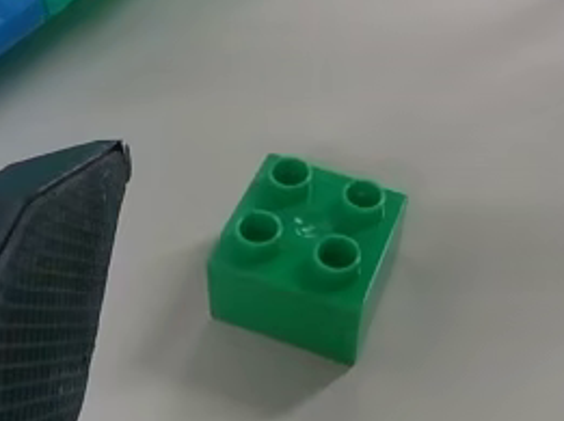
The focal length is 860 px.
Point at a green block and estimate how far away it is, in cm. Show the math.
Position in the image: (303, 253)
Endpoints: (274, 336), (331, 171)
Apparent size = sqrt((331 - 274)**2 + (336 - 171)**2) = 175 px
True size ~ 3.6 cm
Distance from the camera = focal length * true size / apparent size = 860 * 3.6 / 175 = 17.7 cm
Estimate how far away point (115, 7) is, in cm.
24.9
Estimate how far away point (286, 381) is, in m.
0.164
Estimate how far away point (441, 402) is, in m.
0.162
